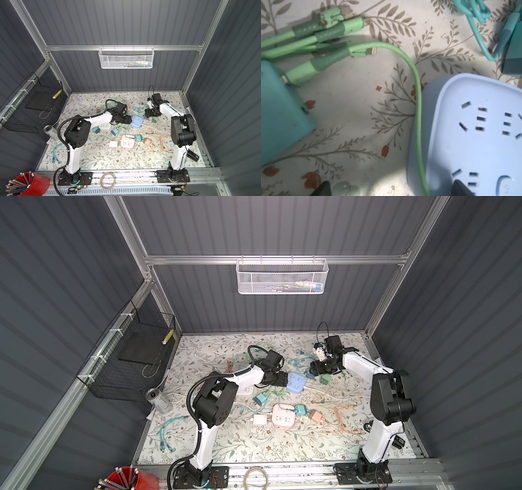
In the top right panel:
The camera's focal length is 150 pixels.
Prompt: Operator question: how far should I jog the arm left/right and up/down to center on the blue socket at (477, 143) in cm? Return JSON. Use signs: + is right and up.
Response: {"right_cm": 6.1, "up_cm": 1.8}

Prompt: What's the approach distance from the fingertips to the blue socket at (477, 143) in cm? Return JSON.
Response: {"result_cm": 1.9}

